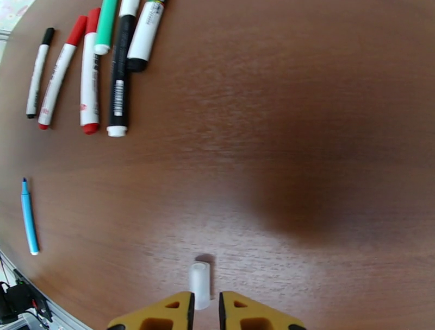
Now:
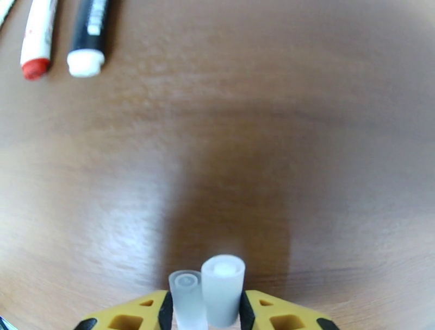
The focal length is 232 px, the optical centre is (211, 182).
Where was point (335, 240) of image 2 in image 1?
[254, 234]
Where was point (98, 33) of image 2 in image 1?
[121, 114]
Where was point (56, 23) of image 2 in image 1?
[99, 98]
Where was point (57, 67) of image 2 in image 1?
[104, 128]
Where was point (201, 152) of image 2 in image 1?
[173, 178]
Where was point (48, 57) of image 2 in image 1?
[97, 122]
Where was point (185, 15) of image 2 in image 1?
[163, 101]
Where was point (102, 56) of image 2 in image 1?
[125, 127]
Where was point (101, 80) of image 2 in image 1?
[127, 138]
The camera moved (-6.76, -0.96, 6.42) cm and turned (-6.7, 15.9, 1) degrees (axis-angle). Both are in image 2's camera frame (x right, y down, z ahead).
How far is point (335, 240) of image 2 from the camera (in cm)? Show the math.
Match in image 1: (254, 234)
Lens distortion: too large to triangulate
Depth by eye ~ 8.8 cm
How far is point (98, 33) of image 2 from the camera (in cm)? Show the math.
Match in image 1: (121, 114)
Lens distortion: too large to triangulate
Depth by eye ~ 6.5 cm
